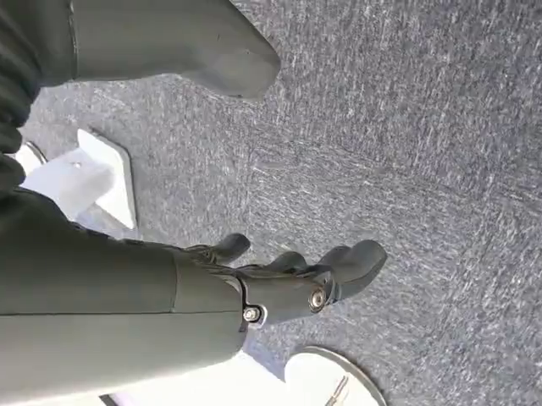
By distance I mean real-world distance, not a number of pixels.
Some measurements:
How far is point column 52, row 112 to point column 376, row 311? around 133.7 cm
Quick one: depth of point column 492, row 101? around 51.4 cm
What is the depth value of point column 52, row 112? around 139.0 cm
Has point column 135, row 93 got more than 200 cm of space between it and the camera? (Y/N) N
